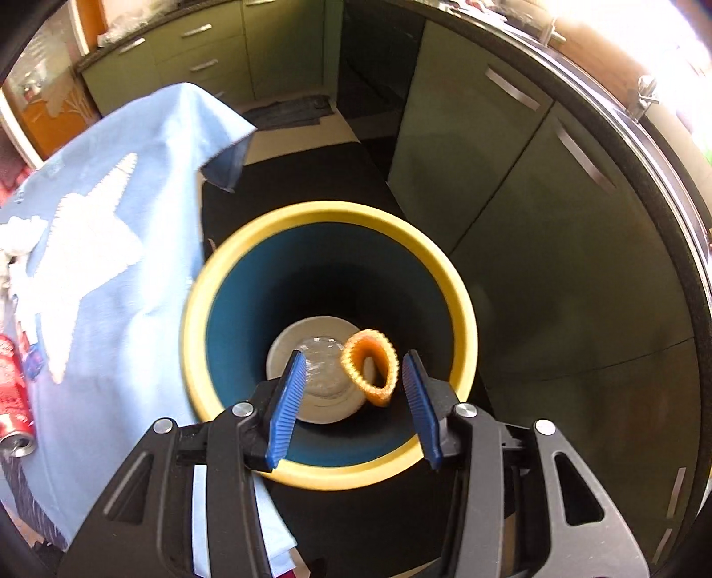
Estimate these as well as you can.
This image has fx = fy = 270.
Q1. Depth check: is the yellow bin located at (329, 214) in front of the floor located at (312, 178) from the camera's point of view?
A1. yes

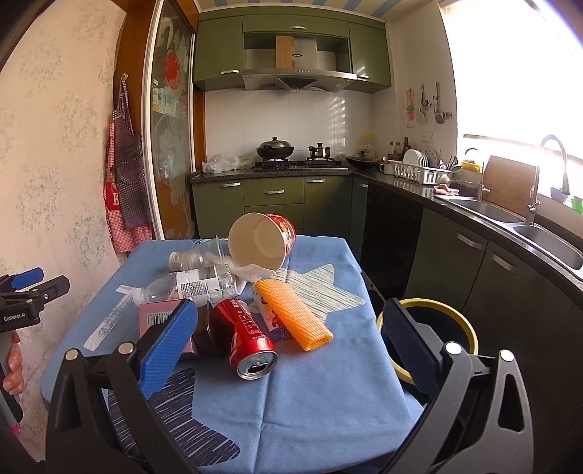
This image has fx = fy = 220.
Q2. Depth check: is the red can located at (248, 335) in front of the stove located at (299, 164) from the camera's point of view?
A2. yes

